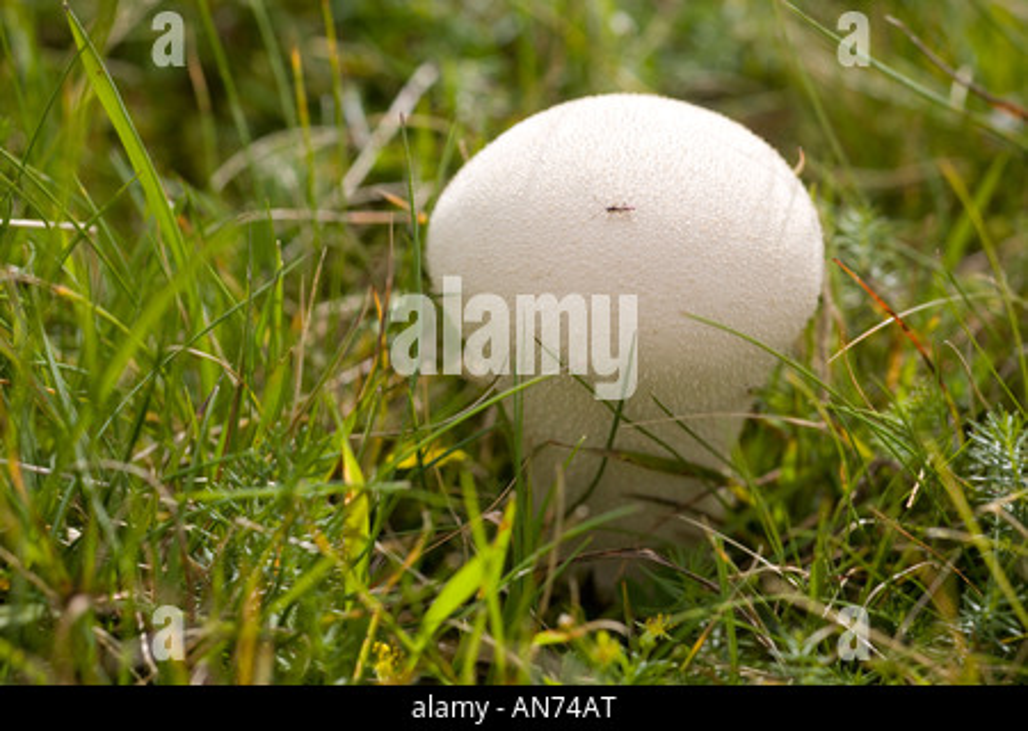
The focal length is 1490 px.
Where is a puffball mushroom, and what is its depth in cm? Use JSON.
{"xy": [652, 250], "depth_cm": 25.5}
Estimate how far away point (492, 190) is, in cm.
26.6
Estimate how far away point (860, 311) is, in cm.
33.9
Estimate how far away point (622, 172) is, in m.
0.260
